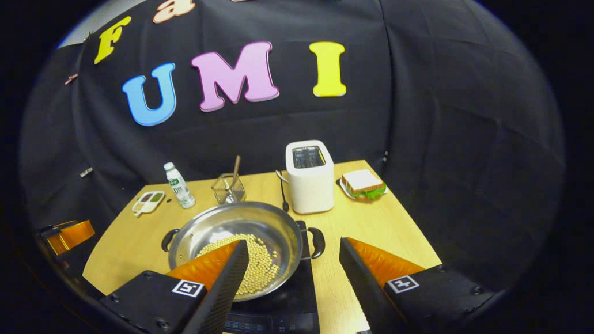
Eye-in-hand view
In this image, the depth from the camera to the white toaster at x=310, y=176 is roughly 460 mm.
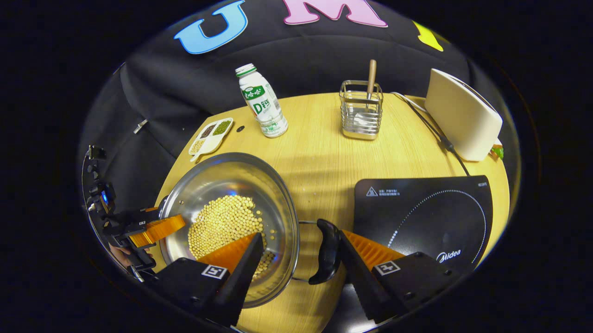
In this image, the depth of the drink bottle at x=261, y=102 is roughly 258 mm.
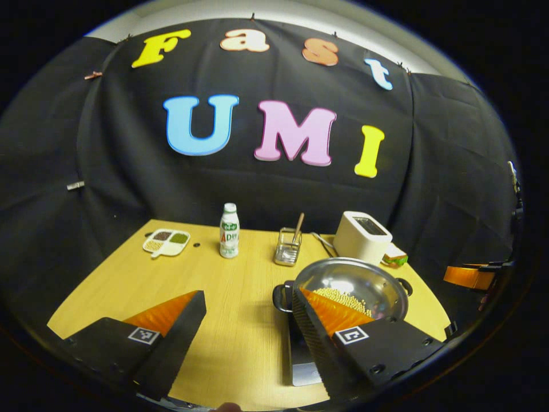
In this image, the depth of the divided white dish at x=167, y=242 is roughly 574 mm.
